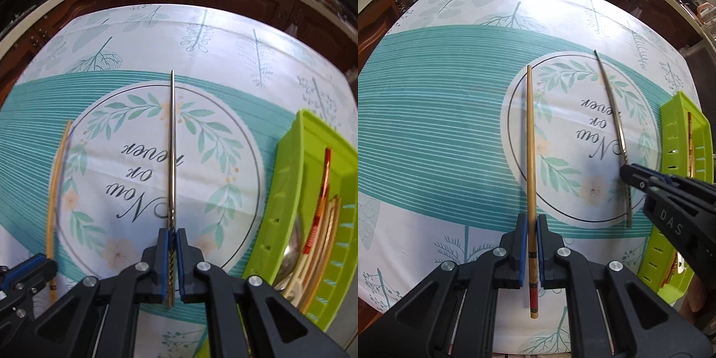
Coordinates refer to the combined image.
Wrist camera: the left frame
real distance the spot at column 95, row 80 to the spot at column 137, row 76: 5.4 centimeters.
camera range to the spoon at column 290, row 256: 10.4 centimeters.
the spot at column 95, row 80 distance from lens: 15.7 centimeters.
